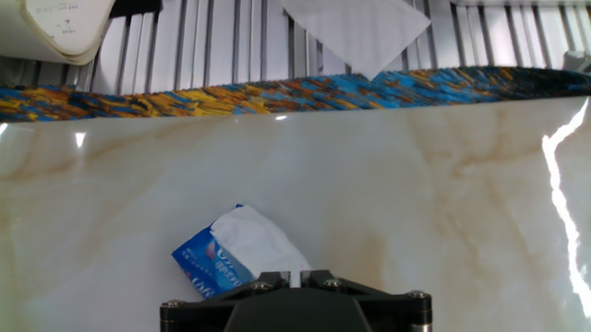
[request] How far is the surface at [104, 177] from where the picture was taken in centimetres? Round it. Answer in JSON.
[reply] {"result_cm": 53}
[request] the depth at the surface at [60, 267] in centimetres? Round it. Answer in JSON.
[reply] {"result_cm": 49}
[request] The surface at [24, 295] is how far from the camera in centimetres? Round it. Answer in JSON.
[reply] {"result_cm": 48}
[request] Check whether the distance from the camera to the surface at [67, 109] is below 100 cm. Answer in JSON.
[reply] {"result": true}
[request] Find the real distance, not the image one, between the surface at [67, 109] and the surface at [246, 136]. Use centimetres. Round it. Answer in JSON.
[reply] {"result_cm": 24}
